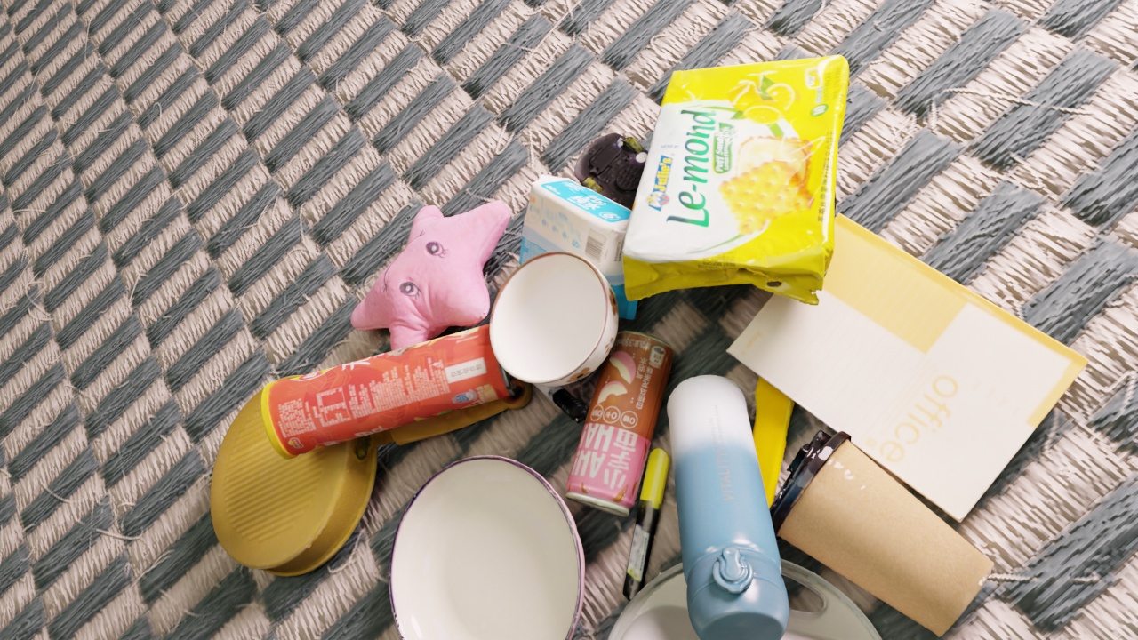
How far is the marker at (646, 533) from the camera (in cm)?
66.4
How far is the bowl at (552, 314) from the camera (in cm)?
68.9
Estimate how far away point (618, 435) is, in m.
0.65
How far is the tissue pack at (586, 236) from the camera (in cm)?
74.8
